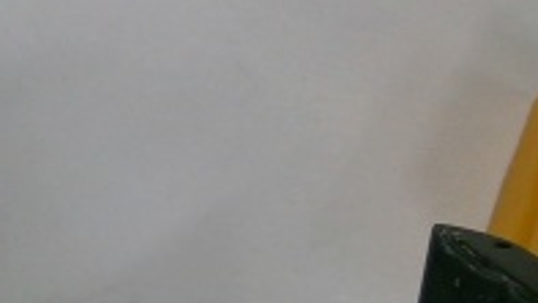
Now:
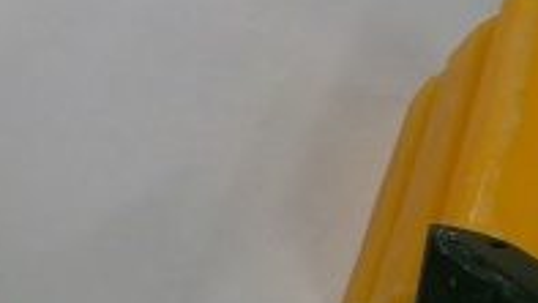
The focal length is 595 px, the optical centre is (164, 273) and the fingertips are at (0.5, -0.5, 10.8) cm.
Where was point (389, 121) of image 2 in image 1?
[514, 115]
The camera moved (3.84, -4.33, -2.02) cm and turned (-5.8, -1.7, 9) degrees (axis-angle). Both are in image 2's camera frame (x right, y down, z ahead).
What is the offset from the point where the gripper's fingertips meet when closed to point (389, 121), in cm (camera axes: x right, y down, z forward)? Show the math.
In image 1: (514, 115)
Lens distortion: small
With the camera's turn undone = (514, 115) rotated by (5.8, 1.7, -9) degrees = (516, -13)
Shift in y = -13 - 121 = -134 px
Pixels from centre = -13 - 273 = -286 px
Depth = (focal length * move down - pixels from centre * move ahead) / shift = (595 * (-4.33) - (-286) * (-2.02)) / (-134) = (-2576.35 - 577.72) / (-134) = -3154.07 / (-134) = 23.5 cm
Right of the camera = (x - centre x) * depth / focal length = (389 - 164) * 23.5 / 595 = 8.9 cm
Down from the camera = (y - centre y) * depth / focal length = (121 - 273) * 23.5 / 595 = -6.0 cm
Offset = (right, down, depth) - fingertips = (8.9, -6.0, 23.5) - (0.5, -0.5, 10.8) = (8.4, -5.5, 12.7) cm
Would the fingertips close on that exact spot? no
